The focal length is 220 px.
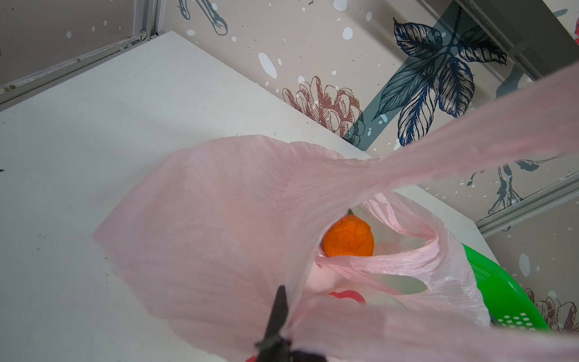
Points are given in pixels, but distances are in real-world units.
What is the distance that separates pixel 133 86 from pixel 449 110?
2.383 ft

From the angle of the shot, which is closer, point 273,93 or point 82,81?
point 82,81

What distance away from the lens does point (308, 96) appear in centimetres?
58.3

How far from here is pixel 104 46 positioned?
416 millimetres

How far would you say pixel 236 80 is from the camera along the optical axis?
0.510m

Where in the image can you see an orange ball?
[348, 238]

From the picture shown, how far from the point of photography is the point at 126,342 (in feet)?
0.601

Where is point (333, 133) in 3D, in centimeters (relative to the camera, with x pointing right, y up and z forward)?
(12.7, 12.9, 62.2)

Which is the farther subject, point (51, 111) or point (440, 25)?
point (440, 25)

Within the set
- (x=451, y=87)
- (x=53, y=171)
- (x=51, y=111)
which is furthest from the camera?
(x=451, y=87)

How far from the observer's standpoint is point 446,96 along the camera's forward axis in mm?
561

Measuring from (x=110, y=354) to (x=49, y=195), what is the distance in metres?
0.150

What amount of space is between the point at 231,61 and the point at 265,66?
0.087 m

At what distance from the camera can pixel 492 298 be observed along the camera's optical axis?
43.5 centimetres

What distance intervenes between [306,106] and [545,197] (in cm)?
81.9

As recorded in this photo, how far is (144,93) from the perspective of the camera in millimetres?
343

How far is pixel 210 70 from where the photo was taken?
1.562 ft

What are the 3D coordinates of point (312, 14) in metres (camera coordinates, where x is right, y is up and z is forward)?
(0.050, 0.345, 0.468)
